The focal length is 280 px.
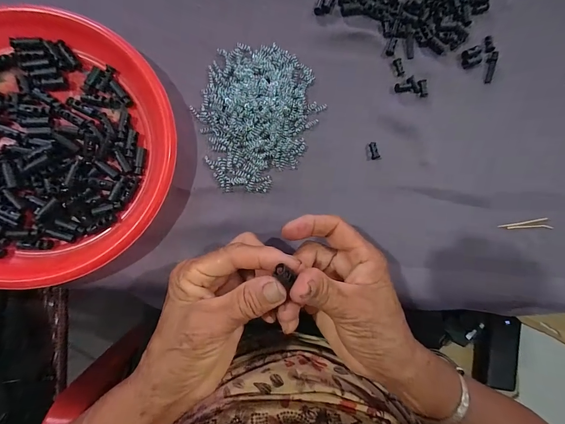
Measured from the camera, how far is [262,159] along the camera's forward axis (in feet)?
0.886

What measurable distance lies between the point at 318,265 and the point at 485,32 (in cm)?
31.7

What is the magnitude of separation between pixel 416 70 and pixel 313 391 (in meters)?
0.334

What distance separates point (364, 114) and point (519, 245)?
0.214m

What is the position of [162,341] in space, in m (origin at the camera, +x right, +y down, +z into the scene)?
(-0.074, 0.081, 0.174)

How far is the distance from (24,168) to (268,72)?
0.743 ft

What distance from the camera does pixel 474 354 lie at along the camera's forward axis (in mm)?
613

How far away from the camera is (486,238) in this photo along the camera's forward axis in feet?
0.983

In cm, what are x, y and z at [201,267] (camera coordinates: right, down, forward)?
(-5.5, 3.8, 18.9)

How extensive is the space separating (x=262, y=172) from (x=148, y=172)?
0.106 m

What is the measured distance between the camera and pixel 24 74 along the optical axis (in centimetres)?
24.3

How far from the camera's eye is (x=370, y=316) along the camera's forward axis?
7.32 inches

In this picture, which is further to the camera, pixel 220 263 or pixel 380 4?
pixel 380 4

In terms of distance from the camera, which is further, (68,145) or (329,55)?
(329,55)

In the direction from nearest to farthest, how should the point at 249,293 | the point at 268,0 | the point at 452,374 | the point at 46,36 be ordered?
1. the point at 249,293
2. the point at 452,374
3. the point at 46,36
4. the point at 268,0

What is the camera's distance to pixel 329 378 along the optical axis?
0.923 feet

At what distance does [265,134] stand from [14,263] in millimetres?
241

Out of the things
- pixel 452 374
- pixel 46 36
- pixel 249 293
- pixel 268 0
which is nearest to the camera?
pixel 249 293

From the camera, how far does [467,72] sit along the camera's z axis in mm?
303

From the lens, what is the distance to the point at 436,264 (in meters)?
0.288

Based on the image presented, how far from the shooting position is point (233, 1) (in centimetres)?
28.3

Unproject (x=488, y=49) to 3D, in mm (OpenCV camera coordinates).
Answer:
(223, -177, 303)

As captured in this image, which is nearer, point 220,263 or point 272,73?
point 220,263
